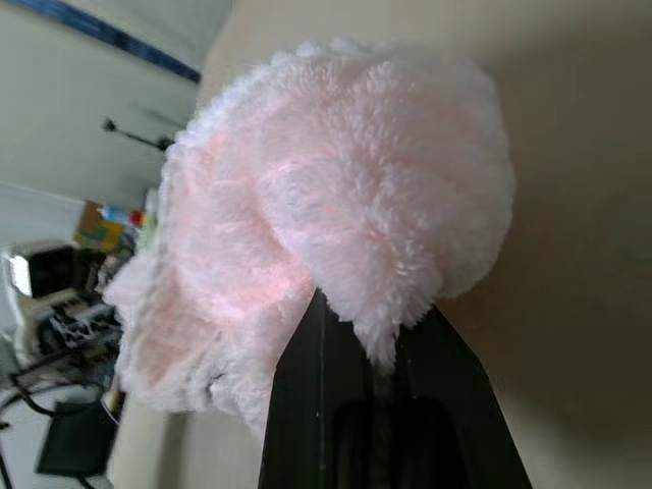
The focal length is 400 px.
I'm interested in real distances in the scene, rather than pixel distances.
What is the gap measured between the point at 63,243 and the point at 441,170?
362 millimetres

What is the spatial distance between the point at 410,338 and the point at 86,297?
352 millimetres

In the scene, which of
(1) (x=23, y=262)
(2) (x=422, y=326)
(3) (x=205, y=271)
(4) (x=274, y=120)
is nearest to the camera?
(2) (x=422, y=326)

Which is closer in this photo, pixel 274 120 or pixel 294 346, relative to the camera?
pixel 294 346

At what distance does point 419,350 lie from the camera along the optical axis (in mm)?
62

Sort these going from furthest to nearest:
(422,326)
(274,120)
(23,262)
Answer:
(23,262), (274,120), (422,326)

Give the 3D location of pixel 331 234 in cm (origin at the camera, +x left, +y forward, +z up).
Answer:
(-0.1, 6.8, 0.1)

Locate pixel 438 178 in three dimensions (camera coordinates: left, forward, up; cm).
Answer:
(-1.9, 6.9, 1.1)

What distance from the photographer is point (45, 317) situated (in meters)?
0.32

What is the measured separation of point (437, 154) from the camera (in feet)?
0.23

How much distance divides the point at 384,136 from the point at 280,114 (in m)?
0.03

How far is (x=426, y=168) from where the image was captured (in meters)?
0.07

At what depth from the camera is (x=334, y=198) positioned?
6.9cm

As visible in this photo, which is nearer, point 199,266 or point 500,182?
point 500,182

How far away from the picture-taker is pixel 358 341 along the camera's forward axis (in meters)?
0.06

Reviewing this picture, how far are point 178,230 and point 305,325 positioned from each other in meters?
0.09

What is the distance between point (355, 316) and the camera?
0.07 m

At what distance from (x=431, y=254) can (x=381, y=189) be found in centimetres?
1.3

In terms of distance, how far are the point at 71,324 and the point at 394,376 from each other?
33.4 cm

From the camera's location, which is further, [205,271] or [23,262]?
[23,262]

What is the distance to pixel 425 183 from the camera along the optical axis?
6.8cm

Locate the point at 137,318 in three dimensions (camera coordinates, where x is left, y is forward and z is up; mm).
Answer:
(68, 140, -28)

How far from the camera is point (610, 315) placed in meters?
0.09
